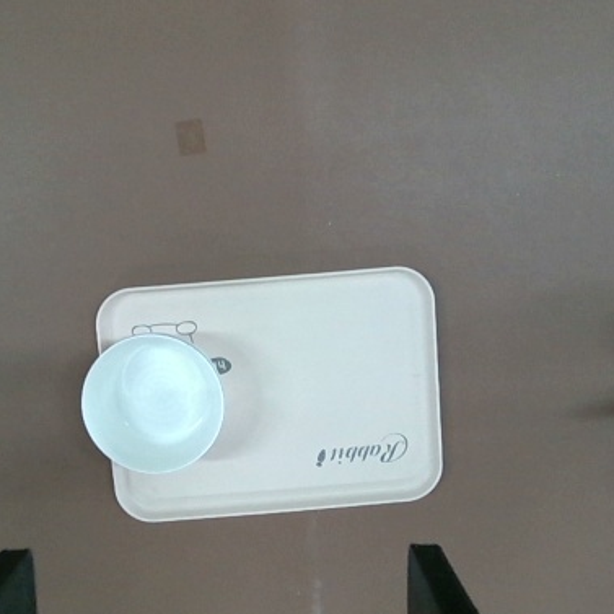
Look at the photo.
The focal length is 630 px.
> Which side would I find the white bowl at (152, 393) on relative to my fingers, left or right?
left
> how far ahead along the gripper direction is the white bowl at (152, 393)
15.8 in
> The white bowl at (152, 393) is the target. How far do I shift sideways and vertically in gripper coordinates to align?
3.6 in to the left; 1.5 in down
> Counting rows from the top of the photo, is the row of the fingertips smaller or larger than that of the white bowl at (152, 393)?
larger
